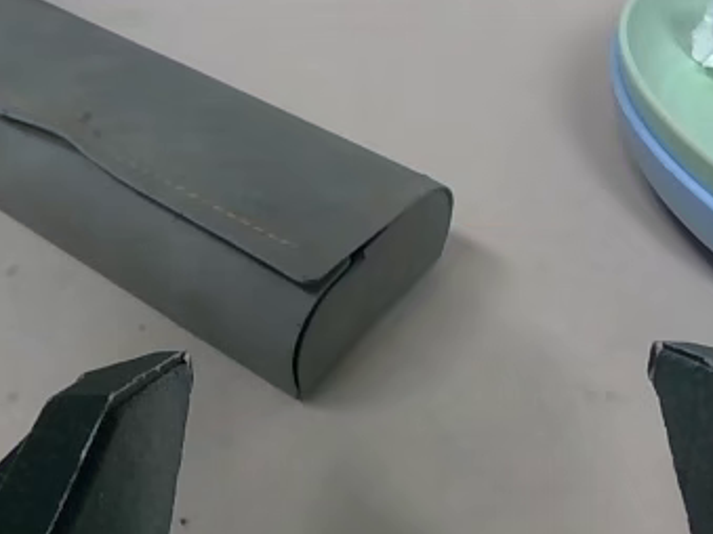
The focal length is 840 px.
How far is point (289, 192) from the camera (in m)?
0.166
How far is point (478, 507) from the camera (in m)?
0.154
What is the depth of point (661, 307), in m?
0.192
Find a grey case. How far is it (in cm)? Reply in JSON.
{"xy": [268, 232], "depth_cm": 15.8}
